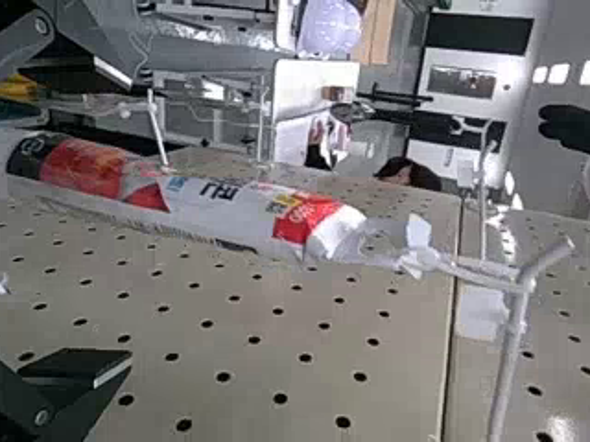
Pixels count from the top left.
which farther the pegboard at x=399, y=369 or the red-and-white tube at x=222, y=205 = The pegboard.
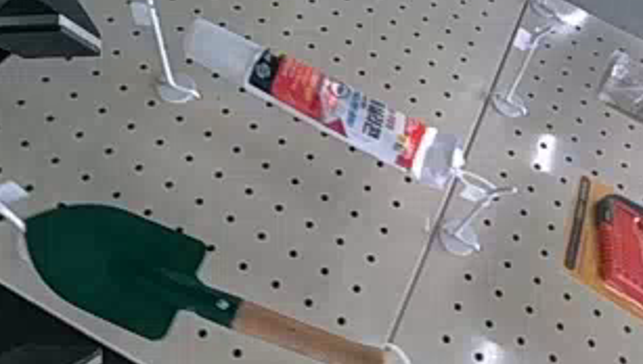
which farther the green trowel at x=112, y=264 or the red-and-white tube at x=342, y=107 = The red-and-white tube.
